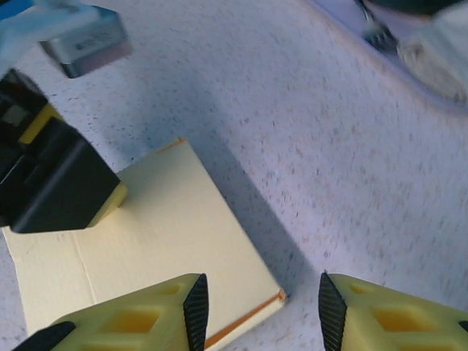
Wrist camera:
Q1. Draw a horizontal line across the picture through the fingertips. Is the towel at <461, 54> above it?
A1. Yes

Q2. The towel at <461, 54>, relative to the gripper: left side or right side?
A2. Right

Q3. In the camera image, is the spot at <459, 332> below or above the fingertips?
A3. Below

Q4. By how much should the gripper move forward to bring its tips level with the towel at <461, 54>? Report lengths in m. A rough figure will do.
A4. About 0.21 meters

